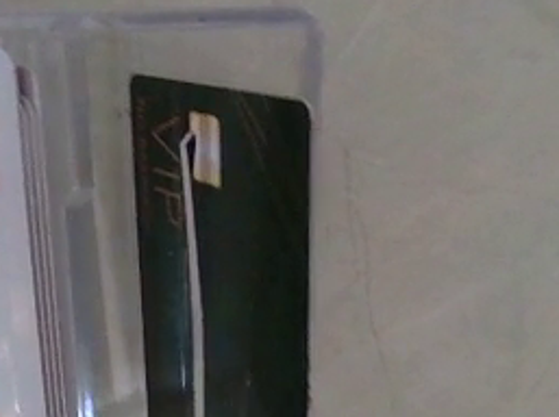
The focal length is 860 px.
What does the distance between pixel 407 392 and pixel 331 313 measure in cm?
3.0

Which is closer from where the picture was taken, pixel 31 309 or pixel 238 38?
pixel 31 309

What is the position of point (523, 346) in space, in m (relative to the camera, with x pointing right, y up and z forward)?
(0.059, -0.034, 0.212)

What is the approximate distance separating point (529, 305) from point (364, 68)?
2.82 inches

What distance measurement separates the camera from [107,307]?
0.598 feet

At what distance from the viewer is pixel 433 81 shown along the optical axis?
19.0 cm

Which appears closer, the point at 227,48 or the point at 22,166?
the point at 22,166

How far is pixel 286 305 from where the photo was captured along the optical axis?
4.69 inches

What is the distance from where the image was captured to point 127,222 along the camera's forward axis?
0.18 metres

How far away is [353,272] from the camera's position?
19.6cm

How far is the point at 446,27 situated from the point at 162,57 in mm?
60

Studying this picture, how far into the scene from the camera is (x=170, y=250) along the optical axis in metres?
0.14

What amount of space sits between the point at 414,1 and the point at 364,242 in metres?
0.05

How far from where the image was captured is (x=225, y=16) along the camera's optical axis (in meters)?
0.17

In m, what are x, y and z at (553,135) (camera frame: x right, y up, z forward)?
(0.061, 0.016, 0.200)

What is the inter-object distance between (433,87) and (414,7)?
0.057 feet

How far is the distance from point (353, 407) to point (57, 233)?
0.10m

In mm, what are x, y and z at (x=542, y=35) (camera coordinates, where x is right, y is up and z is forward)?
(56, 36, 193)

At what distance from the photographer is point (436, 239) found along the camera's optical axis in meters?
0.20

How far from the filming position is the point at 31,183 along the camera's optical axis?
4.97 inches

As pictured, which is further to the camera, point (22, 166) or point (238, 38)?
point (238, 38)
